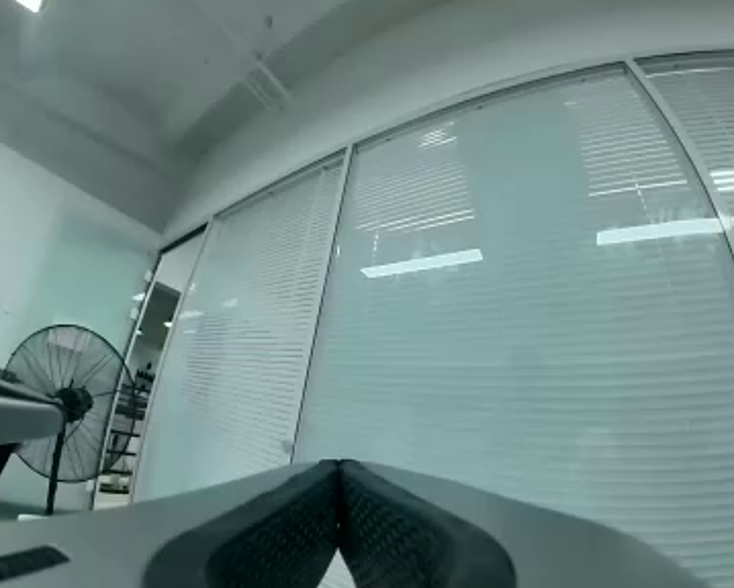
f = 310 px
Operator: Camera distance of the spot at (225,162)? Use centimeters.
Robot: 196.9 centimeters.
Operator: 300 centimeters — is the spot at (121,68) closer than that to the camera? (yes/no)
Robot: yes
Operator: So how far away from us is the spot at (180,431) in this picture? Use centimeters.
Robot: It's about 110.2 centimeters away.
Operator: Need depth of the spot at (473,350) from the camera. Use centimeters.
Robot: Approximately 67.0 centimeters.
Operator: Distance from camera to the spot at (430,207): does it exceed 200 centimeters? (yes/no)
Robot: no
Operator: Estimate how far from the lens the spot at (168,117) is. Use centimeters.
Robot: It's 205.7 centimeters away.
